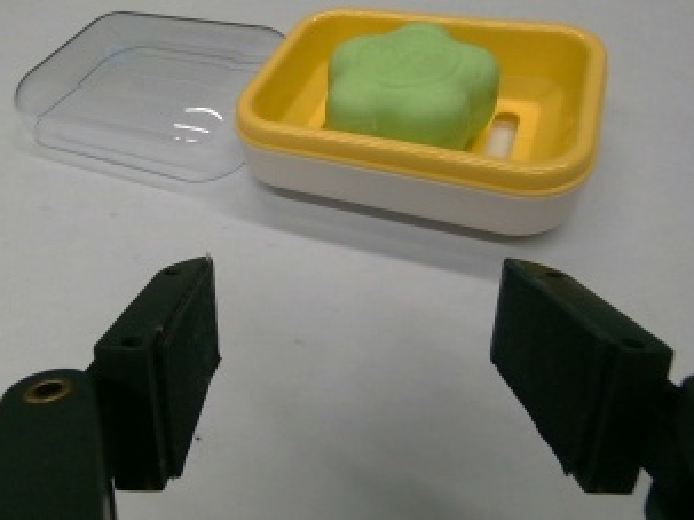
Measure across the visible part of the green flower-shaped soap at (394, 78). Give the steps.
Actual span: about 6.3 cm
Edges: (328, 67), (495, 95)
Span in the image = sqrt((495 - 328)^2 + (95 - 67)^2) = 169 px
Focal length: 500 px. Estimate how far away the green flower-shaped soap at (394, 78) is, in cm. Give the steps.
Depth = focal length * actual span / span in the image = 500 * 6.3 / 169 = 18.6 cm
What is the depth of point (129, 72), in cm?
28.8
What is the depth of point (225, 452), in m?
0.150
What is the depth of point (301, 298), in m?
0.179
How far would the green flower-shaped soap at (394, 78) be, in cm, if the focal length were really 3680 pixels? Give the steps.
Depth = focal length * actual span / span in the image = 3680 * 6.3 / 169 = 137.2 cm
